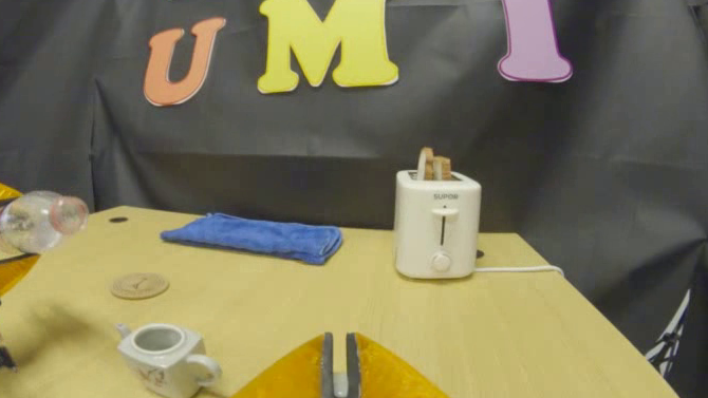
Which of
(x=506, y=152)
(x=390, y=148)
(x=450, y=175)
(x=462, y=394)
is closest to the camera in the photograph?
(x=462, y=394)

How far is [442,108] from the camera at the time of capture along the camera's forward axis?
63.5cm

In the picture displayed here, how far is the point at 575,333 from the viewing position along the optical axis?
0.292m

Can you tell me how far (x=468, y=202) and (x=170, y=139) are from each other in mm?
827

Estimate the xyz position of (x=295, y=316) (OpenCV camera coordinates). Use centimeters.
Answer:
(-7.1, 16.3, 38.4)

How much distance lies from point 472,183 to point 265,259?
379 millimetres

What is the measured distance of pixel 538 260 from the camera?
0.536 m

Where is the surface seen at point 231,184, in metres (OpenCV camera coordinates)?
(-0.315, -0.042, 0.826)

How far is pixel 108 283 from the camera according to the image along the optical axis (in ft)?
1.328

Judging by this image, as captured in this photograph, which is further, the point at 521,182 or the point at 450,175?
the point at 521,182

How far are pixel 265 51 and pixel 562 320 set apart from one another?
88.3 centimetres

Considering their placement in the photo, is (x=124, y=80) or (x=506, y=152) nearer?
(x=506, y=152)

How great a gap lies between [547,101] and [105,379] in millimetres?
806

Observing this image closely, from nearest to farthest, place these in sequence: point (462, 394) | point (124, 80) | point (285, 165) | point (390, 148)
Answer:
1. point (462, 394)
2. point (390, 148)
3. point (285, 165)
4. point (124, 80)

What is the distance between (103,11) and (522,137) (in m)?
1.500

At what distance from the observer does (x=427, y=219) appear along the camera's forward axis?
0.470 metres

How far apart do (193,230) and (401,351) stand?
1.677 feet

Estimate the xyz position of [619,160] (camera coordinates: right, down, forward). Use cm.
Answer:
(52.7, -7.9, 50.6)

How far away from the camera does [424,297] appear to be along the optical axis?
1.433ft

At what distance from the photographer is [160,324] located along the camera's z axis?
0.233 metres

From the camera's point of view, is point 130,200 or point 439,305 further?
point 130,200

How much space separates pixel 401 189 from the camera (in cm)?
51.4

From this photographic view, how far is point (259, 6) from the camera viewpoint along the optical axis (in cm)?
75.0
